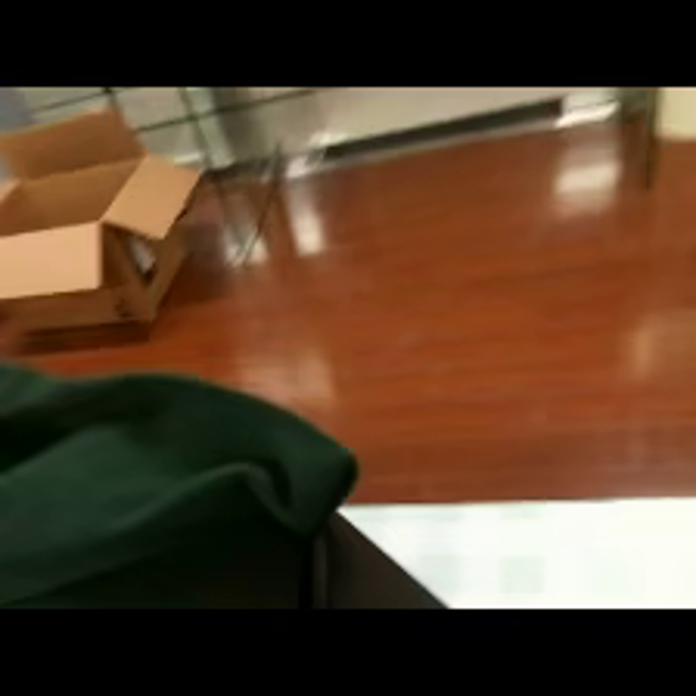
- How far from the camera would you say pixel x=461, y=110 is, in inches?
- 96.5 in
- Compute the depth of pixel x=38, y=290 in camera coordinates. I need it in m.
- 1.850 m
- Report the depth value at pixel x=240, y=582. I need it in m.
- 0.141 m
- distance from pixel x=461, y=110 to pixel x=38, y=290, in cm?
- 153.9 cm
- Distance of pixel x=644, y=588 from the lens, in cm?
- 62.0 cm
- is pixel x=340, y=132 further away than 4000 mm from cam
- Nope
